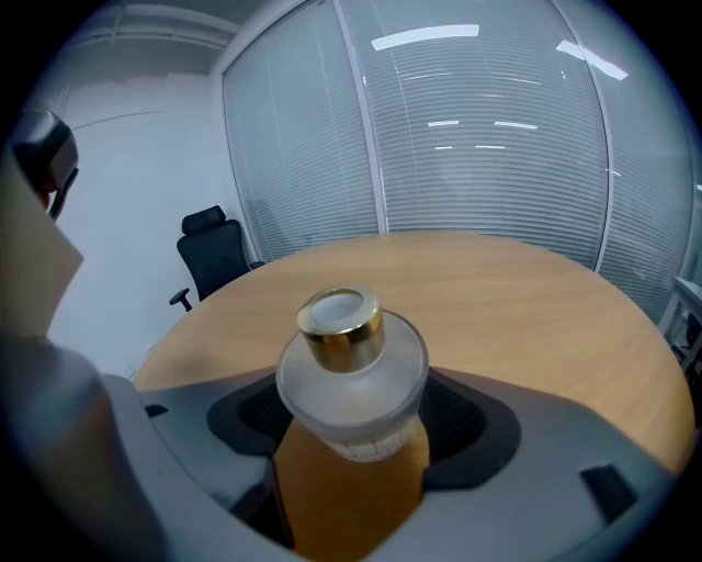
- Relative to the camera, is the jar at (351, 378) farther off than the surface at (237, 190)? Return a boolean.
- False
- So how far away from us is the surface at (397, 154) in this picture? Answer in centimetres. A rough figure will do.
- About 58 centimetres from the camera.
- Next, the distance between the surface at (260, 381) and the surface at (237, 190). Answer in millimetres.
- They're about 1509 millimetres apart.
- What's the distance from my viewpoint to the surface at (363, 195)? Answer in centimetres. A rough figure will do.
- Estimated at 73 centimetres.
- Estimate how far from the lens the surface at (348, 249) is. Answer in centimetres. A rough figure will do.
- It's about 56 centimetres away.
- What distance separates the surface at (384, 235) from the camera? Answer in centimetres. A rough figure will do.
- Around 70 centimetres.
